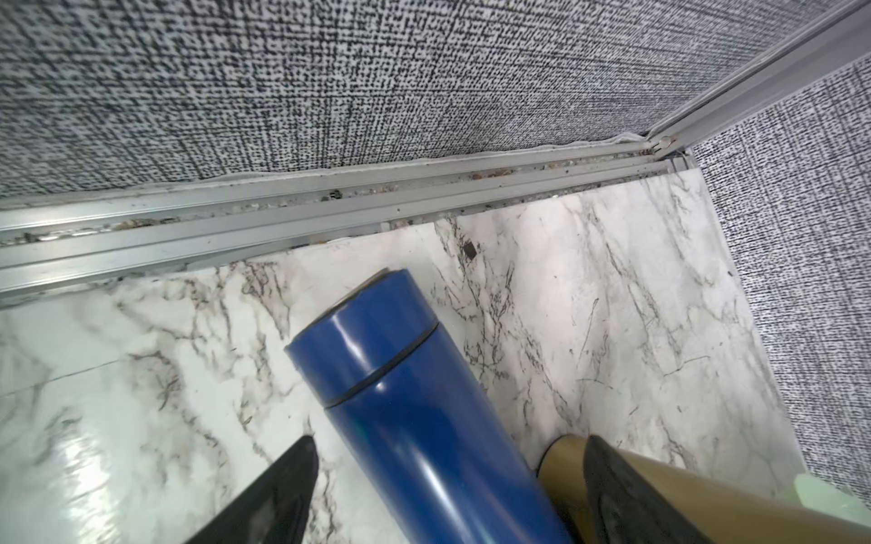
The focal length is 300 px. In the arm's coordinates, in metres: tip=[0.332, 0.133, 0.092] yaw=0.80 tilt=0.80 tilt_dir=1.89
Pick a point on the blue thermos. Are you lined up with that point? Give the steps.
Blue thermos: pixel (424, 424)
Spot straight below the gripper: (414, 428)
Gap right in the image ≈ 0.004 m
Gap up in the image ≈ 0.001 m
Image right, in the arm's axes = (cos(yaw), sin(yaw)) = (cos(0.80), sin(0.80)) = (0.697, 0.717)
Image up, in the arm's axes = (-sin(yaw), cos(yaw)) = (-0.717, 0.697)
Move = gap right × image right + gap up × image up = 0.004 × (0.697, 0.717) + 0.001 × (-0.717, 0.697) = (0.002, 0.004) m
Goal = tip + move = (0.332, 0.133) + (0.002, 0.004) = (0.334, 0.137) m
Distance to move = √(0.002² + 0.004²) = 0.004 m
Lined up (within 0.02 m)? 0.004 < 0.02, so yes
